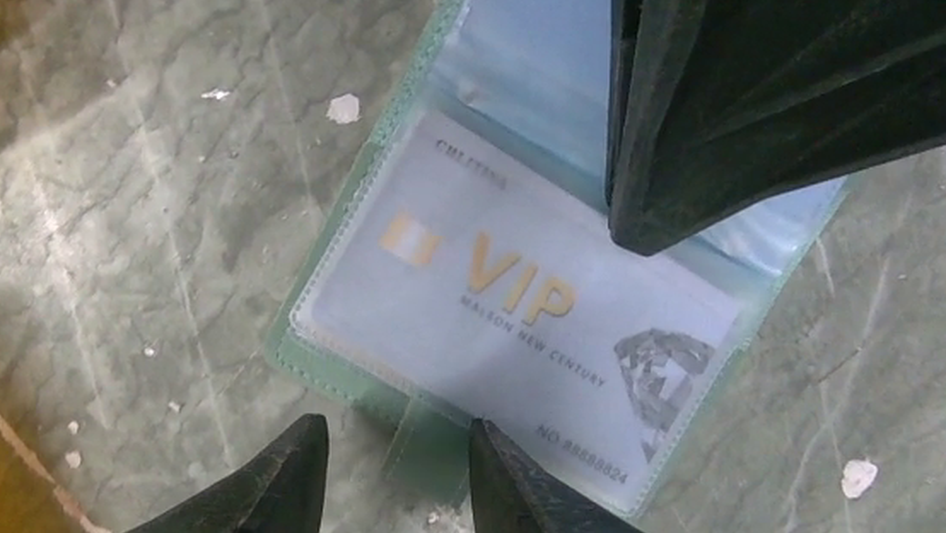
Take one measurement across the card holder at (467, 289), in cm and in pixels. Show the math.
True span ≈ 10.0 cm
Edges: (376, 127), (730, 356)
Apparent span = √((730 − 376)² + (356 − 127)²) = 422 px
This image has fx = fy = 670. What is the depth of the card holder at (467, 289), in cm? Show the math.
Distance = focal length × true span ÷ apparent span = 670 × 10.0 ÷ 422 = 15.9 cm
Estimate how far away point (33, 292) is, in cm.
16.4
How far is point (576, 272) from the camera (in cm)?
15.3
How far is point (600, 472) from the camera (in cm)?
15.7
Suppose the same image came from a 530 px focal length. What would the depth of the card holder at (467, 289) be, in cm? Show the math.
Distance = focal length × true span ÷ apparent span = 530 × 10.0 ÷ 422 = 12.6 cm
